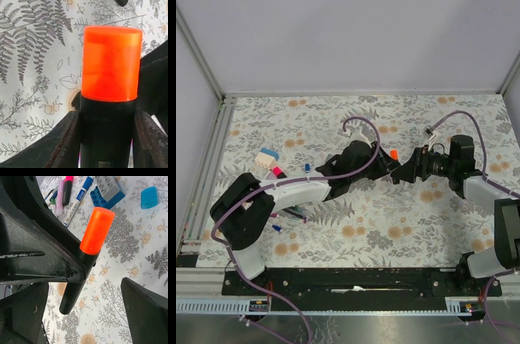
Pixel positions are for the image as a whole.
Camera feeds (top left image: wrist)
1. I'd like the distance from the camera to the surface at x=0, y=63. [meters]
0.257 m
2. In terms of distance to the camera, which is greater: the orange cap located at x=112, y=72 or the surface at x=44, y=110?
the surface at x=44, y=110
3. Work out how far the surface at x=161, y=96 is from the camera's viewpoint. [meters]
0.202 m
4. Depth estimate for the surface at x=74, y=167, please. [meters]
0.124 m
